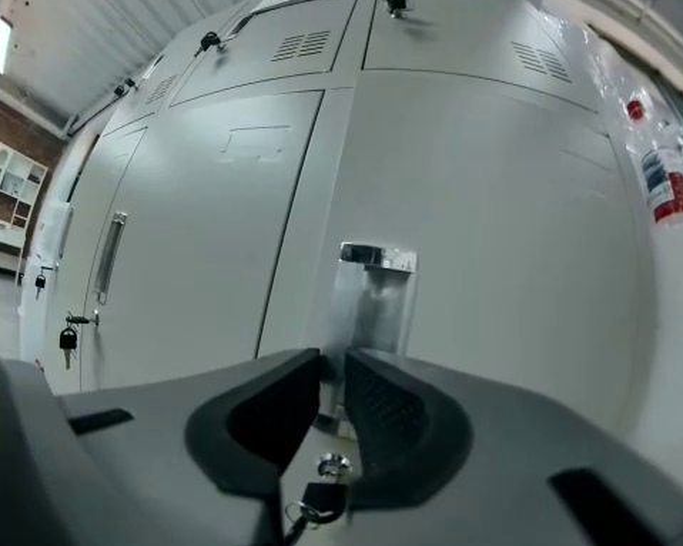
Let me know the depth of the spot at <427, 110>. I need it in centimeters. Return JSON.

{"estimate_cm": 13.4}

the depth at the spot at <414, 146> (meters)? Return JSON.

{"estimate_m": 0.132}

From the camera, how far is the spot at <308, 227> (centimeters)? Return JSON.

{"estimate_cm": 13.8}

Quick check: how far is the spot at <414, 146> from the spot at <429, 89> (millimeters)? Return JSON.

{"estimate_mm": 68}

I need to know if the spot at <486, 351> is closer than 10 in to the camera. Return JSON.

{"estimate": true}

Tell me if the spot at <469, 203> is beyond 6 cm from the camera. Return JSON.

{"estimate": true}

